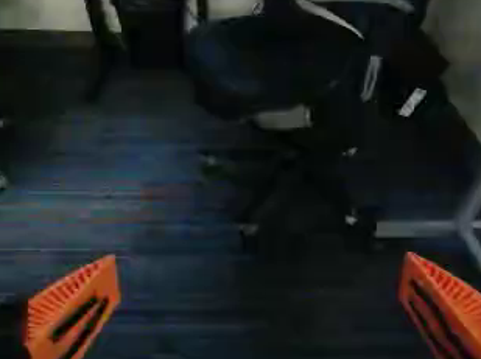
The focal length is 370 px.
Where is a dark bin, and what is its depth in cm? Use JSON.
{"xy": [151, 2], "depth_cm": 181.0}
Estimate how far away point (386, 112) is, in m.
1.805
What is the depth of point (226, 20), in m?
1.166
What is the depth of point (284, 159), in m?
1.412
